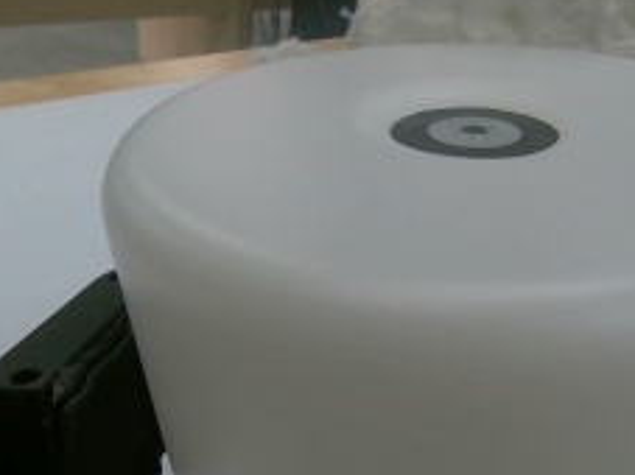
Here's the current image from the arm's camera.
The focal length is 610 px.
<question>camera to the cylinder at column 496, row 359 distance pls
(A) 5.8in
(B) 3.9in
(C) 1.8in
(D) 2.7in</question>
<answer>(C) 1.8in</answer>
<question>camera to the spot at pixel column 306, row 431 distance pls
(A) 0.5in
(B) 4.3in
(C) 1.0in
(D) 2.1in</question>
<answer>(D) 2.1in</answer>
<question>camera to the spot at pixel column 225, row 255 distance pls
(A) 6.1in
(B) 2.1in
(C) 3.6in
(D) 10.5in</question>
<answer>(B) 2.1in</answer>
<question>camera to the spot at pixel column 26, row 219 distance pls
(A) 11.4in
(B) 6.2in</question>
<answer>(A) 11.4in</answer>
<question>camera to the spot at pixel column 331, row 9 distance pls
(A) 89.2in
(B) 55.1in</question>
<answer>(B) 55.1in</answer>
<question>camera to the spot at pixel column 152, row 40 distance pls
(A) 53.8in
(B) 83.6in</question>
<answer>(B) 83.6in</answer>
